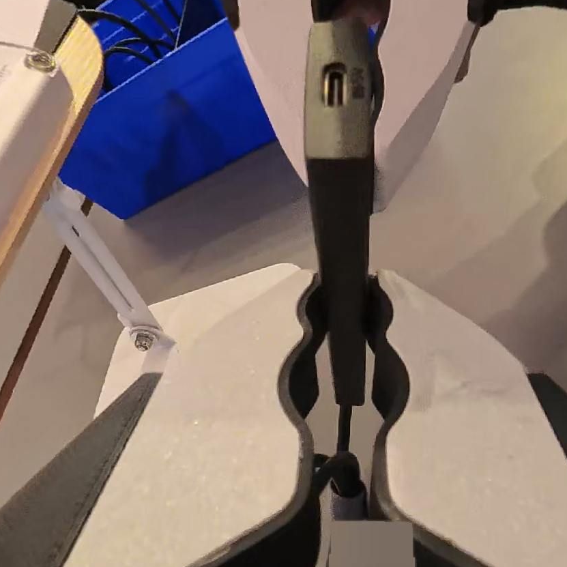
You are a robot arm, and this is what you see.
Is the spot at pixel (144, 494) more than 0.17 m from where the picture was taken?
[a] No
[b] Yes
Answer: [a]
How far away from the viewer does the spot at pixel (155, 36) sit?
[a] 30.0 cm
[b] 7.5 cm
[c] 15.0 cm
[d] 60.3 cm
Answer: [d]
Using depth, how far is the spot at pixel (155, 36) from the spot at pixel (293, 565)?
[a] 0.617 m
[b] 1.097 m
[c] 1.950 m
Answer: [a]
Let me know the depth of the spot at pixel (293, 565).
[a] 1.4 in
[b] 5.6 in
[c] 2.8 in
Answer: [c]
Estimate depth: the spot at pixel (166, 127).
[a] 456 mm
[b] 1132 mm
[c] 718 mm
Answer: [a]
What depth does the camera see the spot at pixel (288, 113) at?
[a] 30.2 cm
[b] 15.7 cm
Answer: [b]
